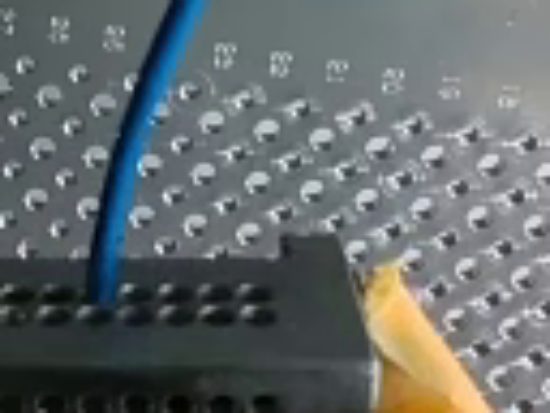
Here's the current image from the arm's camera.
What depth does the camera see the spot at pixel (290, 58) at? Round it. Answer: 46cm.
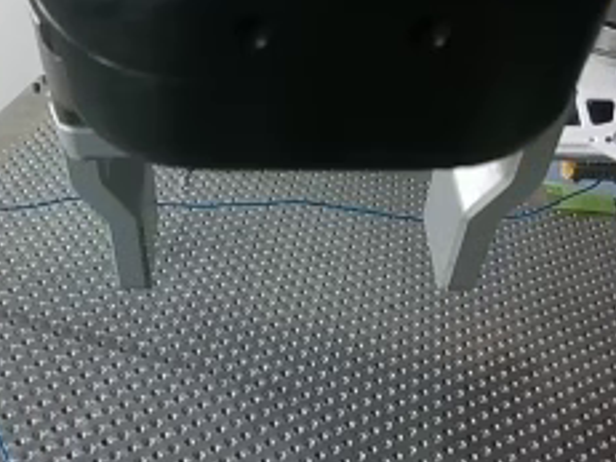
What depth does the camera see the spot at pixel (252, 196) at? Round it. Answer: 93cm.
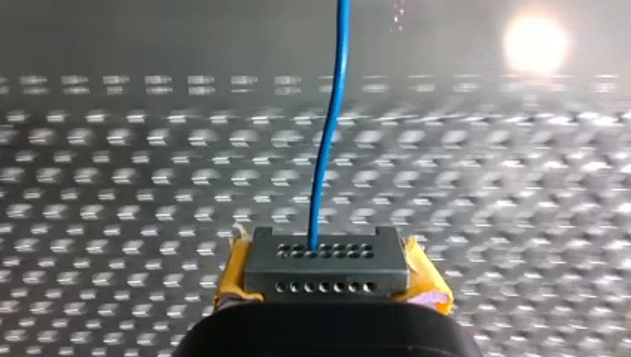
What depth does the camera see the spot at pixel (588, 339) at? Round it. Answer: 25cm.
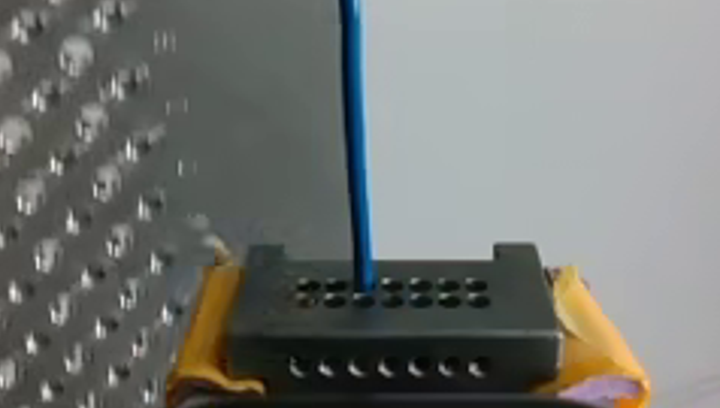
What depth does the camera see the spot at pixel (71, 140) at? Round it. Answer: 25cm.
